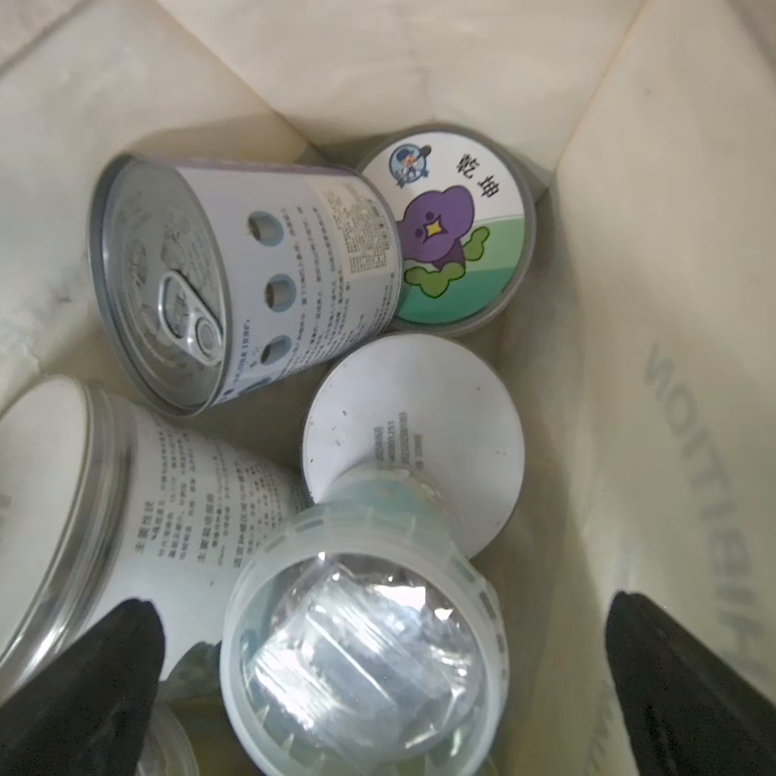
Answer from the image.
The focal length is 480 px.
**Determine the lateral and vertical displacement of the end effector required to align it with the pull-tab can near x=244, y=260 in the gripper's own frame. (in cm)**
left by 4.0 centimeters; up by 5.0 centimeters

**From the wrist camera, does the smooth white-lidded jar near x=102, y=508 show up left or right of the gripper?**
left

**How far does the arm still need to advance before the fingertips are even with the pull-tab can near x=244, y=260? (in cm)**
approximately 6.4 centimeters

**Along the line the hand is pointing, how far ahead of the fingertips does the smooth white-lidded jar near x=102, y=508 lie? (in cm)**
approximately 3.2 centimeters

